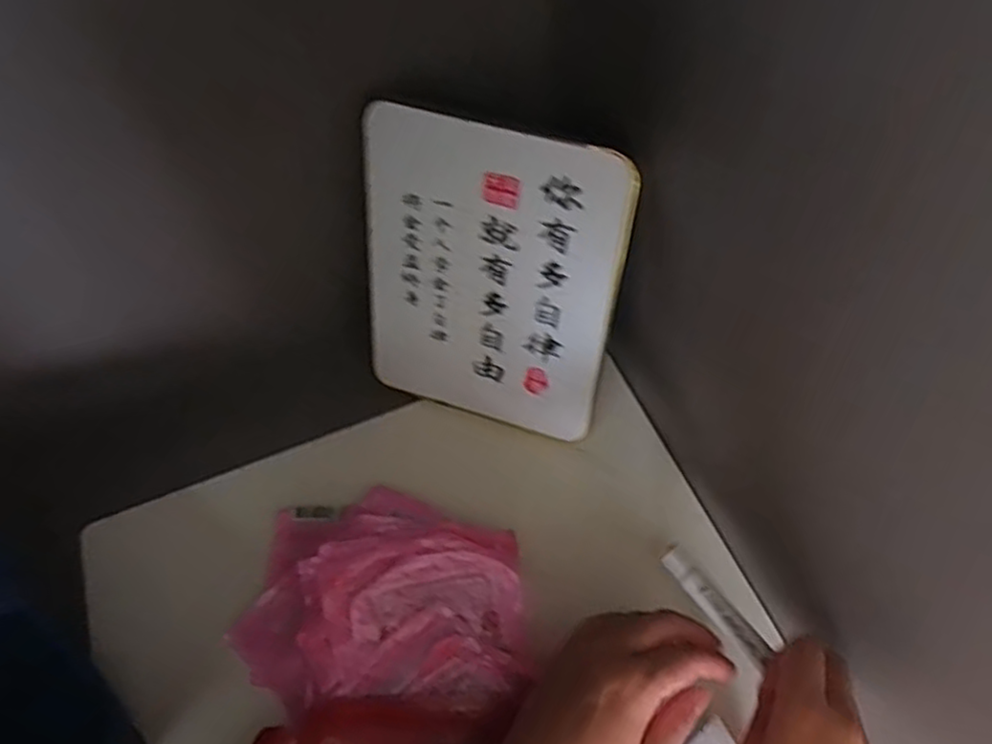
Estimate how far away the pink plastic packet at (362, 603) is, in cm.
51.6
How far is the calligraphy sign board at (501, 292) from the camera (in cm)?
54.5
